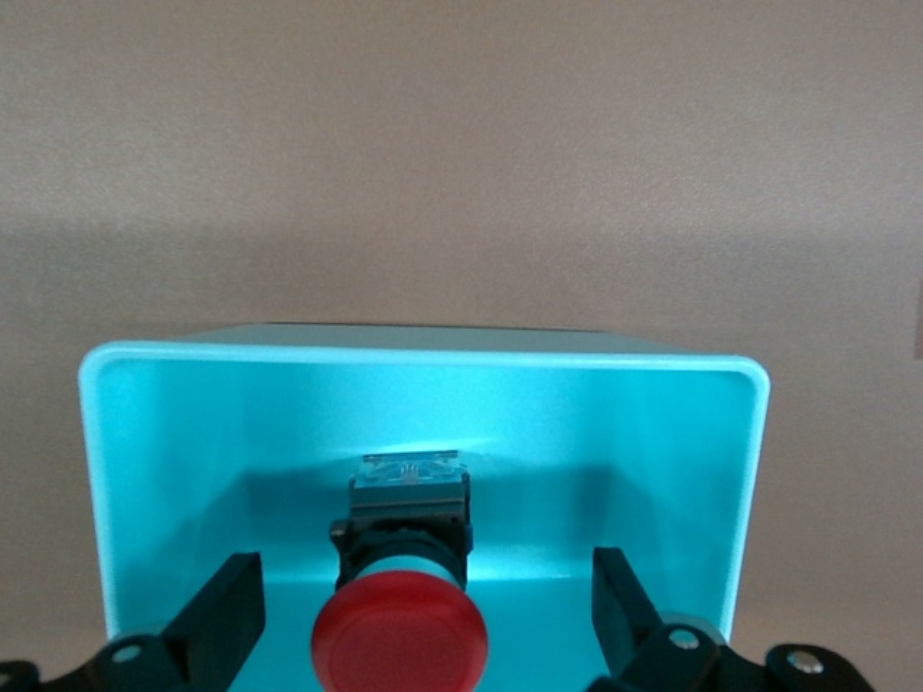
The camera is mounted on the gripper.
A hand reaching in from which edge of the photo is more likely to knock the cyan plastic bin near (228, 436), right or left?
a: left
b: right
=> a: left
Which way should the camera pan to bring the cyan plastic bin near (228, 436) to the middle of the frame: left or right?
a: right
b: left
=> b: left
